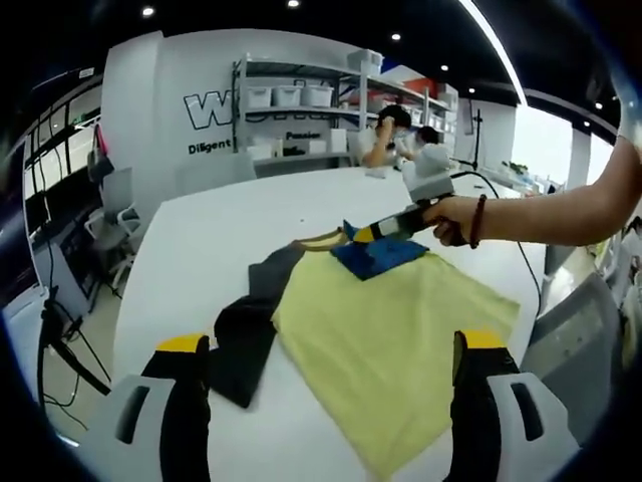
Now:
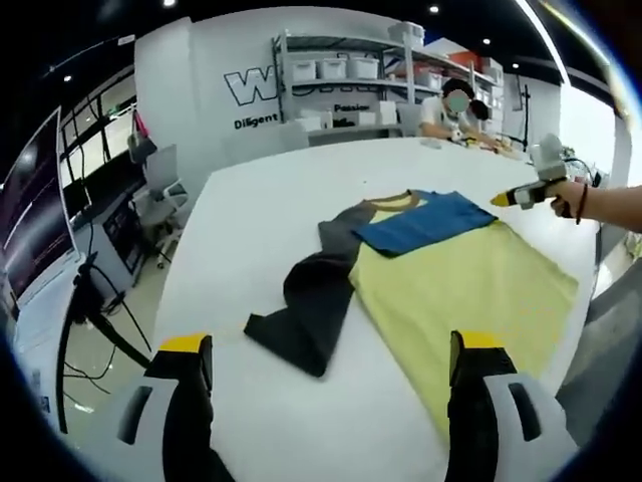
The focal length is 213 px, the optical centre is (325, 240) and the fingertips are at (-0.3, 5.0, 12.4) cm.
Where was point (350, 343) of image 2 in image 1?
[272, 381]
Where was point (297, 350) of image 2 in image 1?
[226, 386]
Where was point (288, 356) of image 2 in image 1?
[219, 391]
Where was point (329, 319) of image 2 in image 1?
[252, 360]
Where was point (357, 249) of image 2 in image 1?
[281, 293]
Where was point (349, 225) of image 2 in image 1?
[277, 267]
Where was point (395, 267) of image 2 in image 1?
[318, 309]
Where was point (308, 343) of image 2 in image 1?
[234, 380]
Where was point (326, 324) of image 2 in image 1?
[250, 364]
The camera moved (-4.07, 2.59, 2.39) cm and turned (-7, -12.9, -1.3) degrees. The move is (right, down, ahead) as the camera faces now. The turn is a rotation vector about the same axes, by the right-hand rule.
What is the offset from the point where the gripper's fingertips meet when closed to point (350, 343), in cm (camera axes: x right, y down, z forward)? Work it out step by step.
Match in image 1: (272, 381)
Lens distortion: too large to triangulate
Depth by eye ≈ 19.9 cm
Right of the camera ≈ 2.6 cm
Down from the camera ≈ 10.6 cm
Offset = (right, down, depth) - fingertips = (2.6, 10.6, 19.9) - (-0.3, 5.0, 12.4) = (2.9, 5.6, 7.5) cm
Would the fingertips close on that exact spot? no
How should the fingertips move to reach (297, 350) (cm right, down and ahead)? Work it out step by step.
Match in image 1: (226, 386)
Lens distortion: too large to triangulate
Depth by eye ≈ 18.8 cm
Right of the camera ≈ -2.8 cm
Down from the camera ≈ 10.9 cm
Offset = (right, down, depth) - fingertips = (-2.8, 10.9, 18.8) - (-0.3, 5.0, 12.4) = (-2.5, 5.9, 6.4) cm
Would the fingertips close on that exact spot? no
